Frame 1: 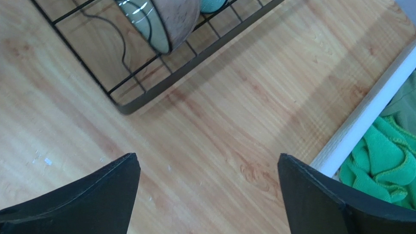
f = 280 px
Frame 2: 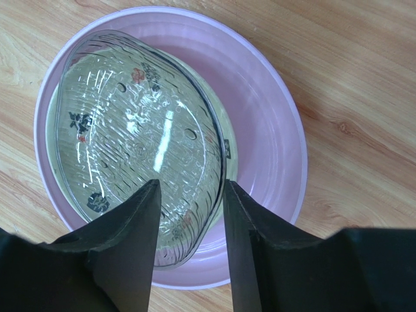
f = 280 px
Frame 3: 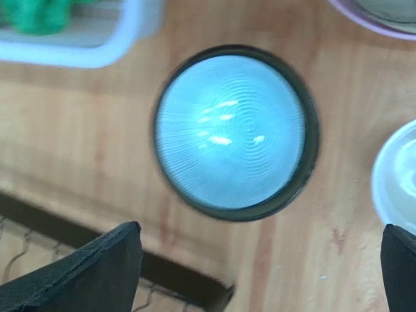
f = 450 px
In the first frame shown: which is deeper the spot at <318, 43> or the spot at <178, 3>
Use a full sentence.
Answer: Seen from the camera, of the spot at <318, 43> and the spot at <178, 3> the further one is the spot at <318, 43>.
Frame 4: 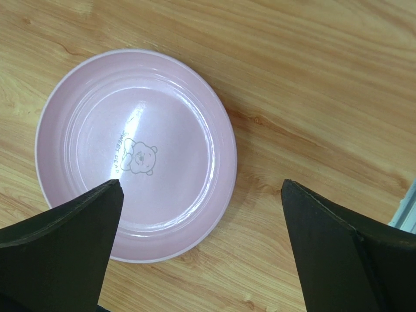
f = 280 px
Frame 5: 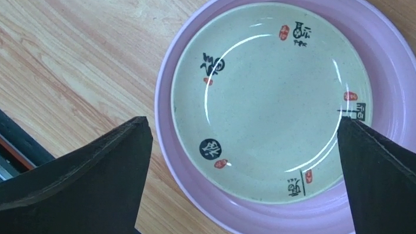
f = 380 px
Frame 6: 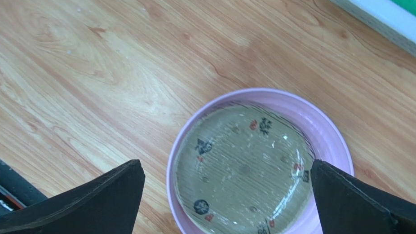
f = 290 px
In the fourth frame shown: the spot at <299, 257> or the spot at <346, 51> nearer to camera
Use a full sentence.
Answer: Checking the spot at <299, 257> against the spot at <346, 51>, the one with less depth is the spot at <299, 257>.
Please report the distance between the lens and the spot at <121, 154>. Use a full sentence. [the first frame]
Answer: The depth at the spot at <121, 154> is 0.307 m.
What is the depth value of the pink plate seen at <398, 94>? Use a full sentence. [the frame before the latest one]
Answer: The depth of the pink plate seen at <398, 94> is 0.254 m.
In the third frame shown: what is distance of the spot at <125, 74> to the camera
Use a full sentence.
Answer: Judging by eye, the spot at <125, 74> is 0.435 m from the camera.
